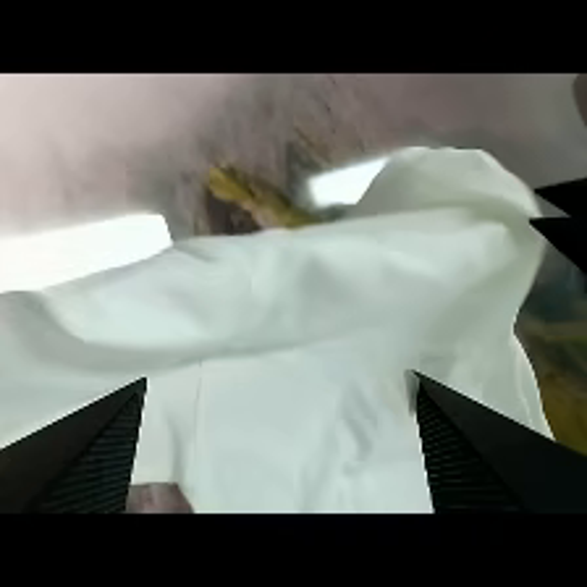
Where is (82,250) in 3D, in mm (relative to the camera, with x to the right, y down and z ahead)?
(-113, -32, 371)

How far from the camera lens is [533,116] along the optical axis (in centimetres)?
74.2

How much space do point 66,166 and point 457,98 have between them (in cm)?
43.6

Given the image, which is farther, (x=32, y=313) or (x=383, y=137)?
(x=383, y=137)

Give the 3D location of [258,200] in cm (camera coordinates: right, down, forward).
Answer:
(-1.1, -7.6, 46.1)

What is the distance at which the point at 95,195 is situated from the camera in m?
0.381

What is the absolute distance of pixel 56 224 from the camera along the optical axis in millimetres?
362

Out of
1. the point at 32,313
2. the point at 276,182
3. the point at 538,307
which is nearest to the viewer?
the point at 32,313

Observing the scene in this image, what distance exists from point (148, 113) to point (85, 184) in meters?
0.073

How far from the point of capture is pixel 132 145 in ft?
1.324

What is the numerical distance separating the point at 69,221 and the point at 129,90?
10.4 cm

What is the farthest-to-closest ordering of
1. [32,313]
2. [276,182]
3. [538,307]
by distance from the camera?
[538,307] > [276,182] > [32,313]

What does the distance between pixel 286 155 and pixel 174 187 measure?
109 millimetres

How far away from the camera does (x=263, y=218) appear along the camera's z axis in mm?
460

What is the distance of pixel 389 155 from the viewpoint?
56.4 cm

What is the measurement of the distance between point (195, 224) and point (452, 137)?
13.00 inches

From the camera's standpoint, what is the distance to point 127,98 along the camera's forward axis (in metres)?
0.408

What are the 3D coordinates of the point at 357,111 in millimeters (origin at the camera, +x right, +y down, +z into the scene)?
(73, -168, 548)

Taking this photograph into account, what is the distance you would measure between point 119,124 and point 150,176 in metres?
0.038

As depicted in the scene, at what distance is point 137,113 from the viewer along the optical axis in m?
0.411

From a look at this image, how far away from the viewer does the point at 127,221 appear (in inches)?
15.45

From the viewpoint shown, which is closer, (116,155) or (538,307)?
(116,155)
